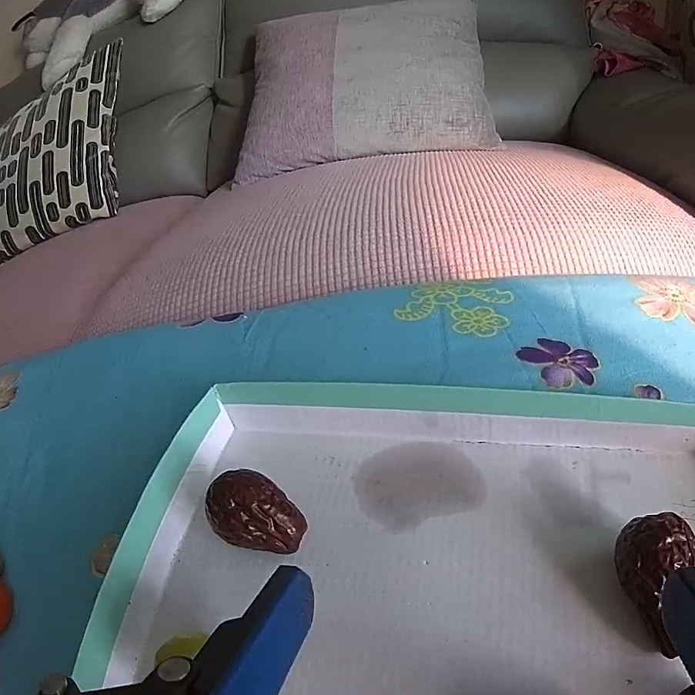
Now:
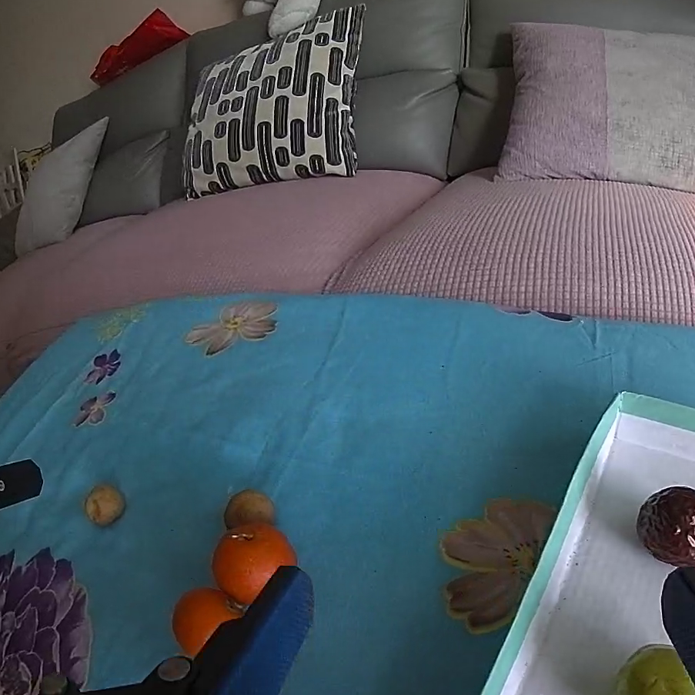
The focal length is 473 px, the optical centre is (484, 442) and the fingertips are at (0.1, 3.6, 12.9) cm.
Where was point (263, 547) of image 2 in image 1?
out of view
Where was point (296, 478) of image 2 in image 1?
[16, 525]
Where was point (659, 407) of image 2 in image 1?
[254, 389]
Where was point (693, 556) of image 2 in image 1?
[253, 540]
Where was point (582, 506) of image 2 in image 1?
[179, 504]
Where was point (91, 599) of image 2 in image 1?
out of view
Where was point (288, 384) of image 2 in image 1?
[15, 445]
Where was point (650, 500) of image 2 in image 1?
[209, 491]
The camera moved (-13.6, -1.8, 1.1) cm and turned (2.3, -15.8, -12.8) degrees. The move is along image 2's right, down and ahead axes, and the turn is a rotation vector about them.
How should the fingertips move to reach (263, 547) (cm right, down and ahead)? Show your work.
Same point in image 1: out of view, so can't triangulate
Estimated depth ≈ 18.0 cm
Right of the camera ≈ -9.3 cm
Down from the camera ≈ 4.4 cm
From the fingertips = (right, down, depth) − fingertips = (-9.3, 4.4, 18.0) − (0.1, 3.6, 12.9) = (-9.4, 0.8, 5.1) cm
Would closing now pinch that exact spot? no
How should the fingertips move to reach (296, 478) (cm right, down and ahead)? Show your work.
Same point in image 1: (16, 525)
Lens distortion: too large to triangulate
Estimated depth ≈ 24.1 cm
Right of the camera ≈ -10.1 cm
Down from the camera ≈ 1.9 cm
From the fingertips = (right, down, depth) − fingertips = (-10.1, 1.9, 24.1) − (0.1, 3.6, 12.9) = (-10.2, -1.7, 11.2) cm
Would closing now pinch that exact spot? no
